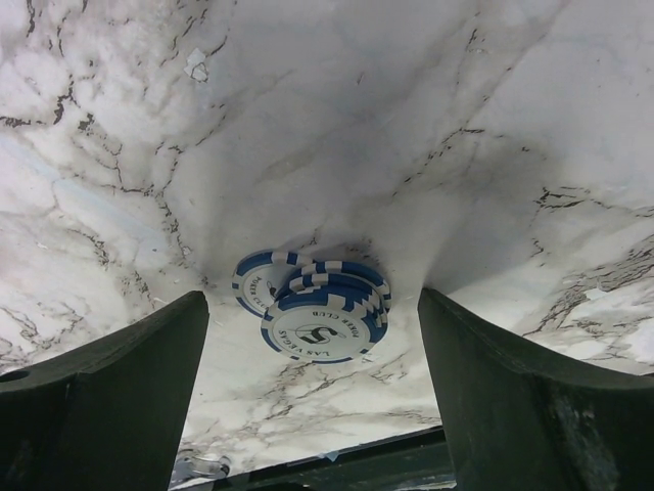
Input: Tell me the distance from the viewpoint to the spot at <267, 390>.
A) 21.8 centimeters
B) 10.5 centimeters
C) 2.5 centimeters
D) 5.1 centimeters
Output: A
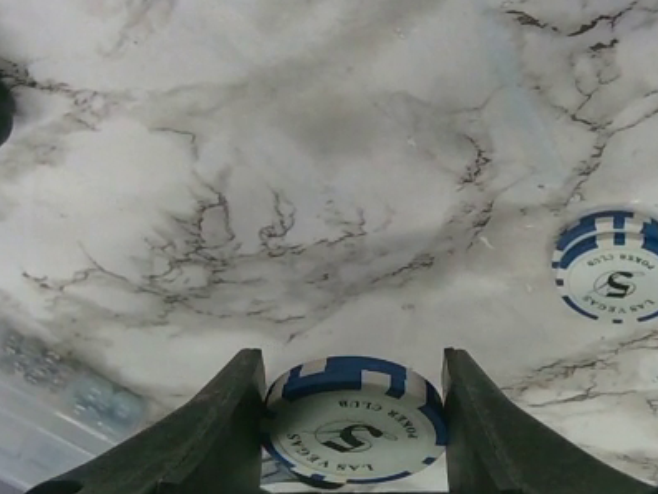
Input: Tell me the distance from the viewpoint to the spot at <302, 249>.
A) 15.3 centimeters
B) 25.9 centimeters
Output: B
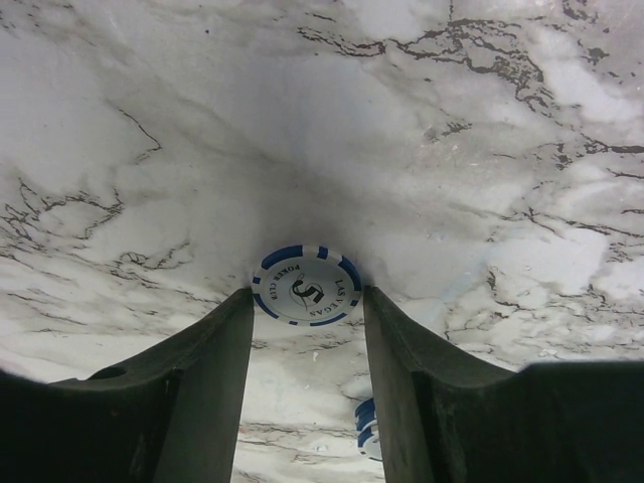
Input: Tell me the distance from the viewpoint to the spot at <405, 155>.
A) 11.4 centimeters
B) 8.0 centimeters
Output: A
